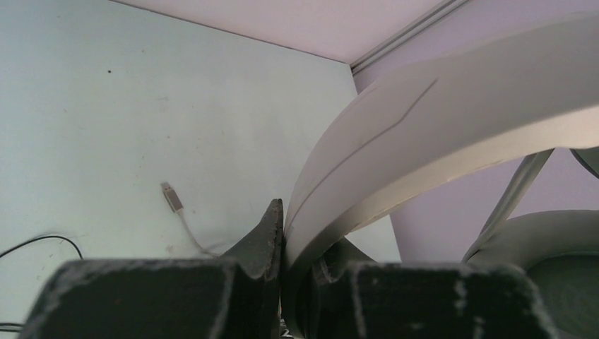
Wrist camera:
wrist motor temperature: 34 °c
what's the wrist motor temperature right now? the wrist motor is at 34 °c.
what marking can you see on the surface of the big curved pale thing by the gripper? a thin curved line
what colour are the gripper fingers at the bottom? the gripper fingers are black.
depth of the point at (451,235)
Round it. 80 centimetres
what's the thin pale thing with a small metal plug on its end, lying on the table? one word cable
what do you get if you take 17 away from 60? it's 43
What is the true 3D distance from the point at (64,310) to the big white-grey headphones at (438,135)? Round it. 6 centimetres
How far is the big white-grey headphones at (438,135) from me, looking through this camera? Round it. 6 centimetres
